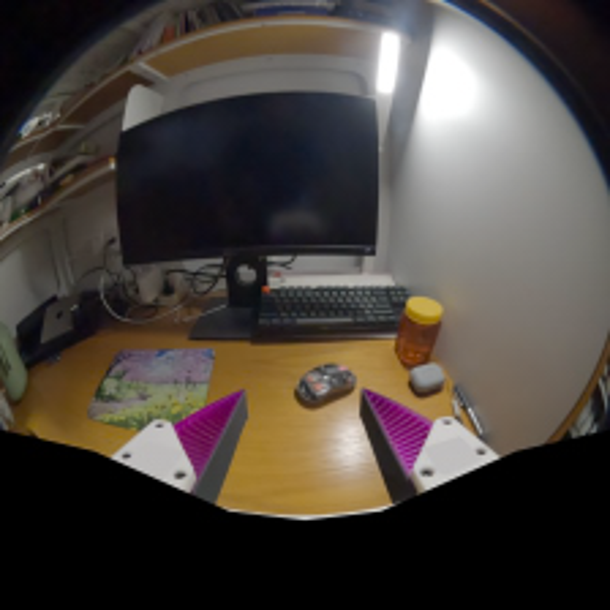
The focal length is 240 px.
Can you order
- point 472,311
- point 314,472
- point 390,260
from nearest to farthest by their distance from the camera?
point 314,472 → point 472,311 → point 390,260

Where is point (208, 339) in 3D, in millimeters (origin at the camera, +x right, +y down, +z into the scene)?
(-215, 78, 495)

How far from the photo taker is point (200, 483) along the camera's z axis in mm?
62

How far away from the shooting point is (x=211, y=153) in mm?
349

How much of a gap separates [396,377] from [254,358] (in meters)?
0.274

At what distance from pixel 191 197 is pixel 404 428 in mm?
468

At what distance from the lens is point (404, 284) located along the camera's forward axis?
0.604 meters

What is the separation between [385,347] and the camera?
484 millimetres

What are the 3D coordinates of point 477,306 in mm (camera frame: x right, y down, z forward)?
(287, 4, 320)

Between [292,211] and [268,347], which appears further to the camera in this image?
[268,347]

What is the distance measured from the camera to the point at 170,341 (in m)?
0.483

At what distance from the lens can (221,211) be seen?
39.9cm

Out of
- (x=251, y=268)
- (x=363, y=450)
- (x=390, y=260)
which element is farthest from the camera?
(x=390, y=260)

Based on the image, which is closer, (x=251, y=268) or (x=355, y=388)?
(x=355, y=388)

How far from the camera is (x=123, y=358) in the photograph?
409 mm

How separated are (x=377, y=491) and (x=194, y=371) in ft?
1.217

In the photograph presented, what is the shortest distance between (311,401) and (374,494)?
182 millimetres

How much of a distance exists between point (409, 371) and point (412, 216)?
1.205ft

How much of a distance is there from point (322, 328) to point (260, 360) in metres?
0.143

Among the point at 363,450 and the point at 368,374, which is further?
the point at 368,374

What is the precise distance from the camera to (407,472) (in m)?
0.067

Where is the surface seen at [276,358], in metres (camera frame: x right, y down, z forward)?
(-0.056, 0.106, 0.455)

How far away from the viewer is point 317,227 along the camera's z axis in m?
0.424
